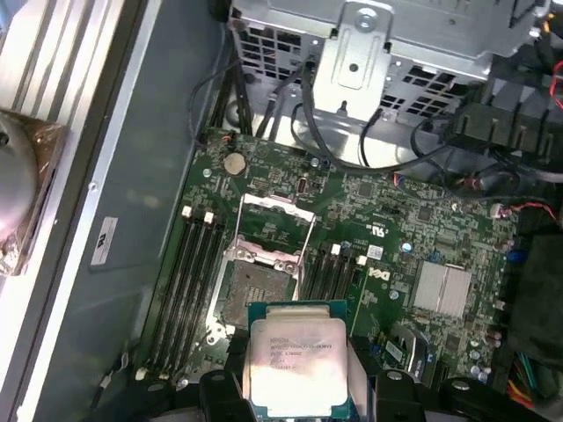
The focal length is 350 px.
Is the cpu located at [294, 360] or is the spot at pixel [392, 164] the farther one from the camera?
spot at pixel [392, 164]
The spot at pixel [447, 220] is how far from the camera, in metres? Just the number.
0.319
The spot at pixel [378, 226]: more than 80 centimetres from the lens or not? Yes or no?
No.
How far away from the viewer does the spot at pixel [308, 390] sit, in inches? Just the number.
5.8
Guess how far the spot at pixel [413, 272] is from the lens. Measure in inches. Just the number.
12.4
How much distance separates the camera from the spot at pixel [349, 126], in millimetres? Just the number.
340
